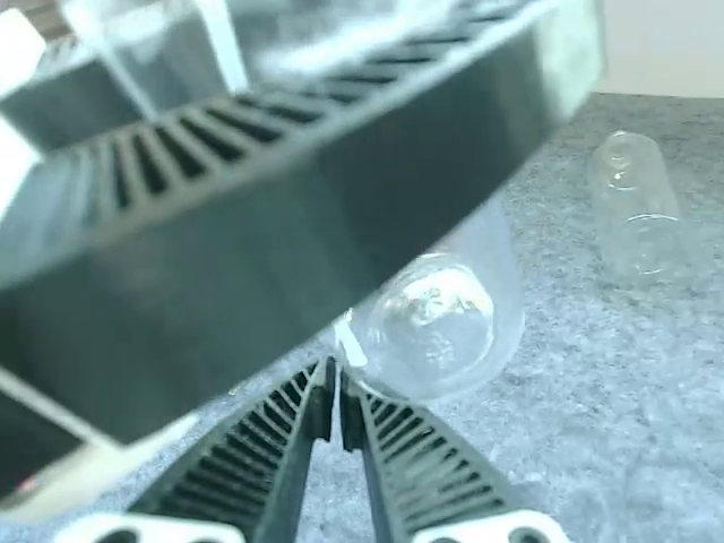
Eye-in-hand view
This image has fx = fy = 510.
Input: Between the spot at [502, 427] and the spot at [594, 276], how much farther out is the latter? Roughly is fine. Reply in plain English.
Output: My estimate is 0.05 meters.
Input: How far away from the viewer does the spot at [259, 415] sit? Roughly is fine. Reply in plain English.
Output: Roughly 0.10 meters from the viewpoint.
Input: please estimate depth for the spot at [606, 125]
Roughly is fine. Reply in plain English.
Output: 0.38 meters from the camera.
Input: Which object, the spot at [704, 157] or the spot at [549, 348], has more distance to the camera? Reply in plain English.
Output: The spot at [704, 157].
